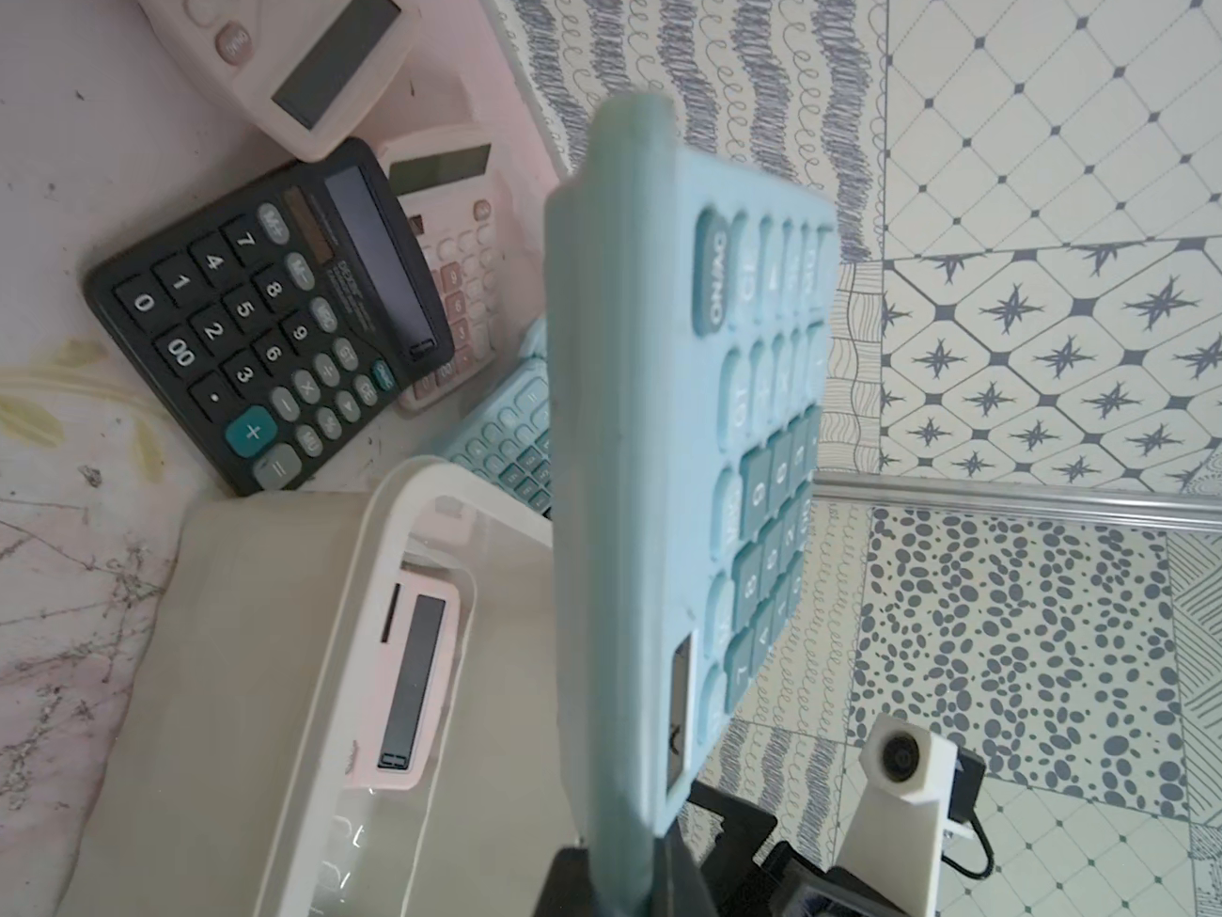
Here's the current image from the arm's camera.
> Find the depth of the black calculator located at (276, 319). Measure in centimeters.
30.3 cm
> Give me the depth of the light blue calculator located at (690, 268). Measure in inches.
2.9 in
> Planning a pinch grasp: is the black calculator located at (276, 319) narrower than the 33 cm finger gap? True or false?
True
